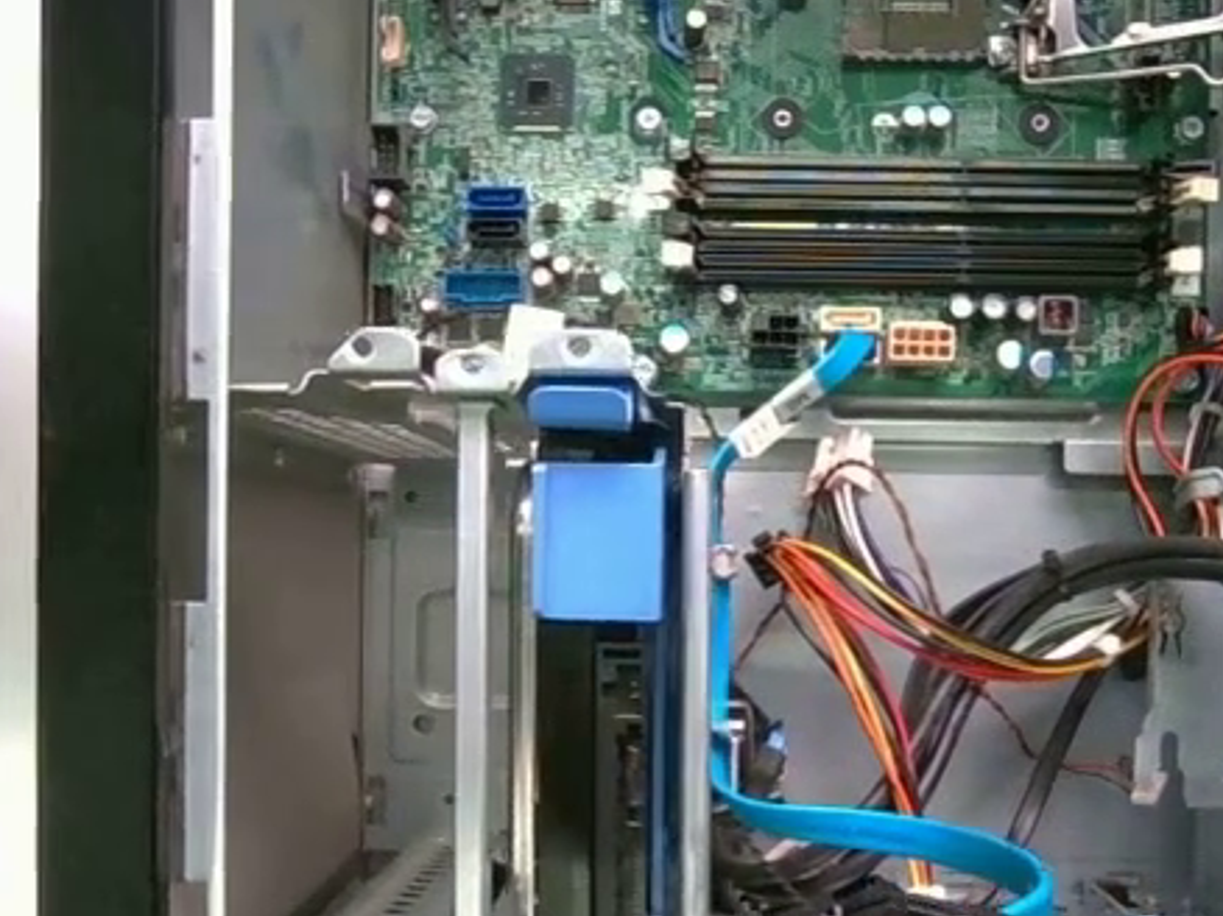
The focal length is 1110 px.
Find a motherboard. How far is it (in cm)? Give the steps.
Location: (730, 127)
Opposite edges: (375, 146), (1207, 146)
Size in the image = 1207 - 375 = 832 px
True size ~ 24.4 cm
Distance = focal length * true size / size in the image = 1110 * 24.4 / 832 = 32.6 cm
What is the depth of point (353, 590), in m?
0.330
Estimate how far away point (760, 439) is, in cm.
27.7
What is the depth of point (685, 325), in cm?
32.7
